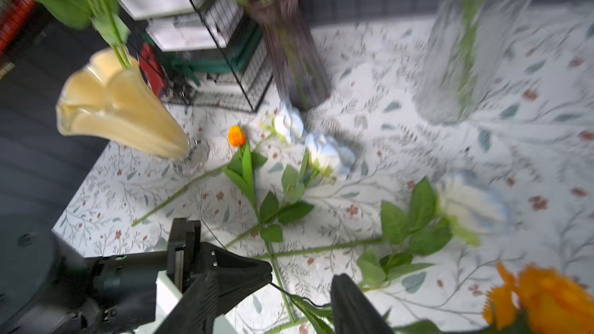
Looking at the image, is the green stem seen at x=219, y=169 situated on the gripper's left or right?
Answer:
left
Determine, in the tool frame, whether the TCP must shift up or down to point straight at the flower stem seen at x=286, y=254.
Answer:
down
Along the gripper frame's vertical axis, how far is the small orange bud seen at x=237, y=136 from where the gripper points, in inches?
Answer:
3.2 down
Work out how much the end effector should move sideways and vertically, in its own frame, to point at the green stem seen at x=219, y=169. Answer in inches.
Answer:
4.7 left, then 5.7 down
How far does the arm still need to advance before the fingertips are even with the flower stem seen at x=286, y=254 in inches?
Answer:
7.2
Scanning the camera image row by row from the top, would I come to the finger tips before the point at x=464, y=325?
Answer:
yes
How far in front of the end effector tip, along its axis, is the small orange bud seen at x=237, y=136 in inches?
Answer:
14.1
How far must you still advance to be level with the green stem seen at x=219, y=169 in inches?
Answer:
13.5
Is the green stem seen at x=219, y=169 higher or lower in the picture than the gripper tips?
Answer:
higher
